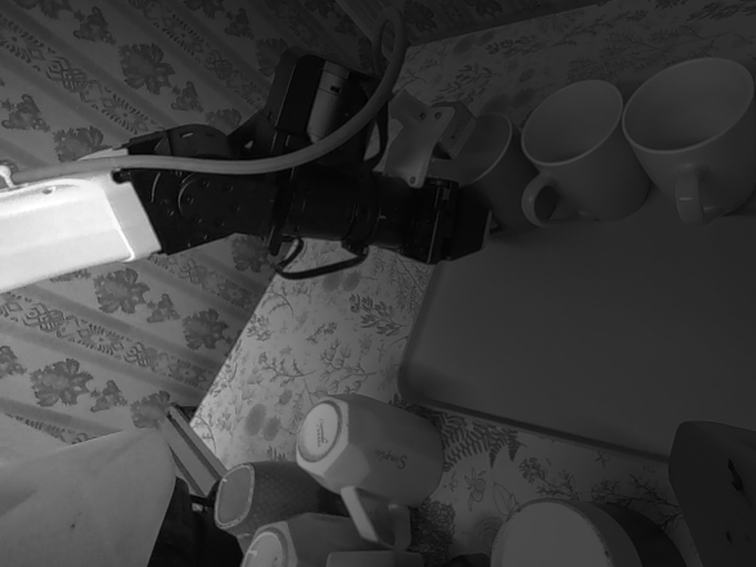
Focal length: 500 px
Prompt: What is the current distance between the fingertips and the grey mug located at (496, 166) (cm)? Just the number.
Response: 35.8

